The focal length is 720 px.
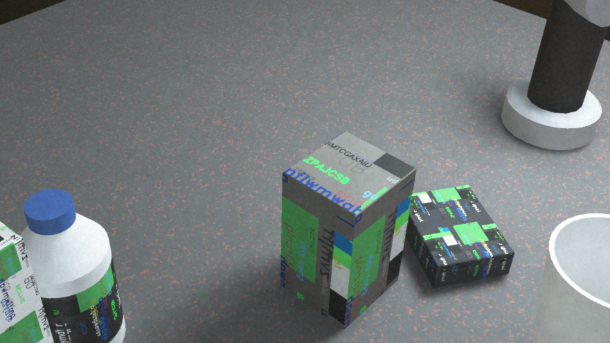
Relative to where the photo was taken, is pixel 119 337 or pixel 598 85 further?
pixel 598 85

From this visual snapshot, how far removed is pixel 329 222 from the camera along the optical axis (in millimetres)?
494

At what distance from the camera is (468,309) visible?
0.566m

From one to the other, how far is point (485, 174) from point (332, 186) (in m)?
0.259

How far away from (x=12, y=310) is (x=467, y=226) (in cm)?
36.6

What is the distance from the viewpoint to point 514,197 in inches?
26.56

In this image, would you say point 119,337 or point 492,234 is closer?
point 119,337

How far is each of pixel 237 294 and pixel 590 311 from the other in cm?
26.6

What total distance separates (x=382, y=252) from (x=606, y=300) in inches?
6.46

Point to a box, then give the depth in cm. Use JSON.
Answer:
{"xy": [455, 238], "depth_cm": 59.1}

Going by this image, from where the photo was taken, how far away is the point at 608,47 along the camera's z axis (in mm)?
908

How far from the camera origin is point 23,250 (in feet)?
1.231

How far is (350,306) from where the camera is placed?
1.751 ft

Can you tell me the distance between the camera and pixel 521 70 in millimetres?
857

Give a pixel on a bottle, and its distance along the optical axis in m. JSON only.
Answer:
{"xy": [73, 272], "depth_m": 0.457}

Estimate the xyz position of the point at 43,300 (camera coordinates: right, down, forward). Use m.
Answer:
(-0.169, 0.083, 0.463)

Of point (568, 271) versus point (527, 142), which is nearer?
point (568, 271)

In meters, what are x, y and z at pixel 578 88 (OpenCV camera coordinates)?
(0.271, -0.082, 0.708)

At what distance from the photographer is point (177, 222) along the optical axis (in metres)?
0.633
